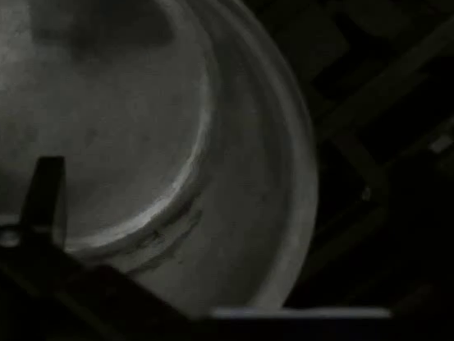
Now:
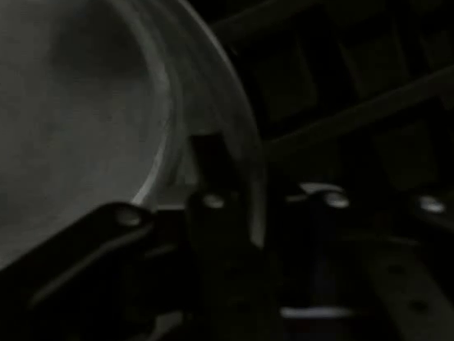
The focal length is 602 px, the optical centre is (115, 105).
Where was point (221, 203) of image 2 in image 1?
on the gripper
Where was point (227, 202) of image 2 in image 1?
on the gripper
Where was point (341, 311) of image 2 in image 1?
on the gripper
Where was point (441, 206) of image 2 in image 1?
on the gripper
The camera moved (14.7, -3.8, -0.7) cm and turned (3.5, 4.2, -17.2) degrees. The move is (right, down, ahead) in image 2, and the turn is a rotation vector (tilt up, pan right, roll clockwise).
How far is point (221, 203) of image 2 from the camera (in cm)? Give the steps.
In image 1: it moves with the camera, so can't triangulate
Depth by eye ≈ 12.7 cm
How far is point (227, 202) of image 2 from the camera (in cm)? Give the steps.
In image 1: it moves with the camera, so can't triangulate
Depth by eye ≈ 12.7 cm
